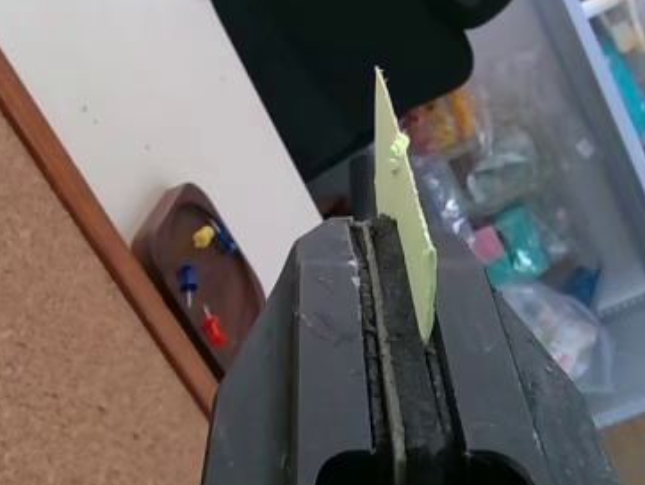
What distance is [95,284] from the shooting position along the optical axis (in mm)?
263

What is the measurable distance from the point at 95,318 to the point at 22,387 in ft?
0.17

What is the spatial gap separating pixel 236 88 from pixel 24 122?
13.08 inches

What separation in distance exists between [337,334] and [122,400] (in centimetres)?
20.4

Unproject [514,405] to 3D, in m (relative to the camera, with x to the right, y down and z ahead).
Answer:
(0.017, 0.014, 0.064)

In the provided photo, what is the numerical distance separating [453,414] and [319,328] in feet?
0.05

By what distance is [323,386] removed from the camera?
0.06 m

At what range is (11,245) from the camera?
0.23m

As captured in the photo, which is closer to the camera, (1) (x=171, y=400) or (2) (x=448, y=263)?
(2) (x=448, y=263)

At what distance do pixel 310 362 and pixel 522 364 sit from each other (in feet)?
0.07

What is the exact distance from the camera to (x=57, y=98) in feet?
1.02

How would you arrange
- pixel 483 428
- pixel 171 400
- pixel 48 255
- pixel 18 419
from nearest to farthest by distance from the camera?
pixel 483 428 → pixel 18 419 → pixel 48 255 → pixel 171 400

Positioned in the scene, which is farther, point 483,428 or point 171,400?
point 171,400

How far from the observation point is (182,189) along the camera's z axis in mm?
368

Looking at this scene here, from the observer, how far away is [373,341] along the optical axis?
0.230 feet

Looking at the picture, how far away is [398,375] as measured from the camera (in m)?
0.07

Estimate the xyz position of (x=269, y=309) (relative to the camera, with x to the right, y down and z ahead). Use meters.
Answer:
(-0.006, 0.007, 0.076)

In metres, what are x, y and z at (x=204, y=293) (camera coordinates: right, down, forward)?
(-0.059, 0.025, 0.349)

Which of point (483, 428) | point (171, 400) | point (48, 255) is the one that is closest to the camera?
point (483, 428)

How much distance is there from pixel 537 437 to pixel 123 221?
286 mm

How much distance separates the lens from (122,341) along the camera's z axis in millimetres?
266

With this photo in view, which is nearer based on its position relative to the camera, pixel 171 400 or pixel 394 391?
pixel 394 391

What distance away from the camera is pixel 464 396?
6.3cm
